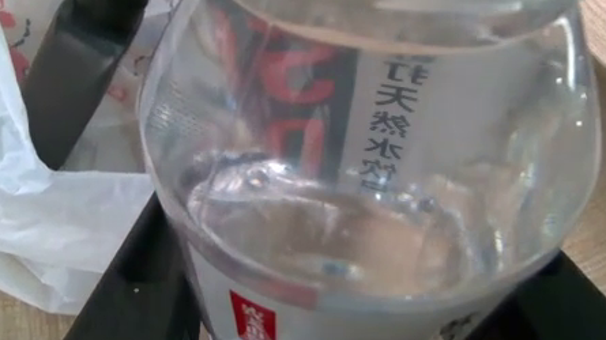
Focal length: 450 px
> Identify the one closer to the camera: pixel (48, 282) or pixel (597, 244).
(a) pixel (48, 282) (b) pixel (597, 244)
a
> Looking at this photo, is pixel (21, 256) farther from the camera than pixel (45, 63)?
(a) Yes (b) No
b
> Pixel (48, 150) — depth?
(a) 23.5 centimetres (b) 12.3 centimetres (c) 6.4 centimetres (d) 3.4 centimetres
a
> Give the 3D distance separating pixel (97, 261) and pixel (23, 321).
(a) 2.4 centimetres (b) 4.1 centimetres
b
